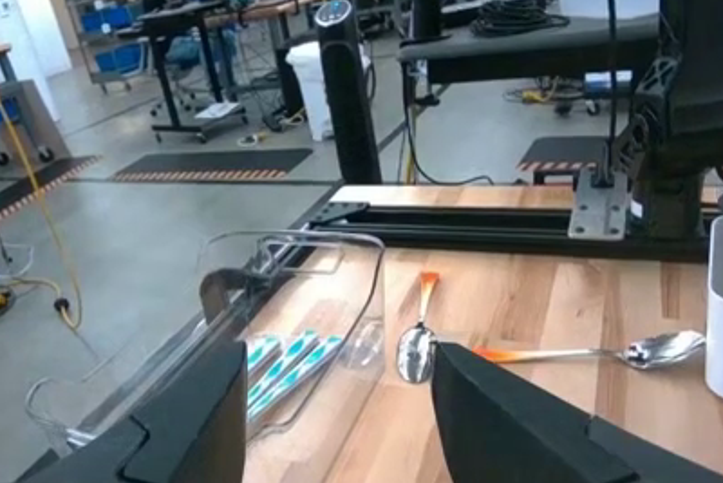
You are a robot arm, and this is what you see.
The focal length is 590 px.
The left/right gap between the gripper fingers and the handover spoon at x=658, y=351 measures ten inches right.
The fingertips would draw even with the handover spoon at x=658, y=351 after a forward move of eleven inches.
